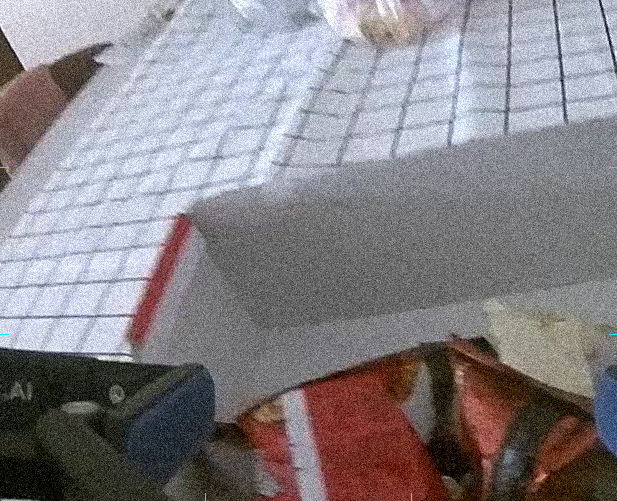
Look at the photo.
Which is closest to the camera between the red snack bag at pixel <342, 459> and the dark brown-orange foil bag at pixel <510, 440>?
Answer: the dark brown-orange foil bag
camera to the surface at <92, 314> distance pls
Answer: 20.9 in from the camera.
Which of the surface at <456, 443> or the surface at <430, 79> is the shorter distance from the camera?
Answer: Pretty sure it's the surface at <456, 443>.
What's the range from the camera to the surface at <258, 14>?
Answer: Estimated at 31.9 in.
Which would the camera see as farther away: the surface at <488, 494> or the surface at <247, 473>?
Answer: My answer is the surface at <247, 473>.
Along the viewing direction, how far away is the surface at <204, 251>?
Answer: I'd estimate 14.9 in.
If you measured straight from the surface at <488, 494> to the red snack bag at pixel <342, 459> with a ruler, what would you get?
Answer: They're about 3.3 in apart.
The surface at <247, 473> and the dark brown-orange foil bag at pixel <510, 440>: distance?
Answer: I get 5.8 in.
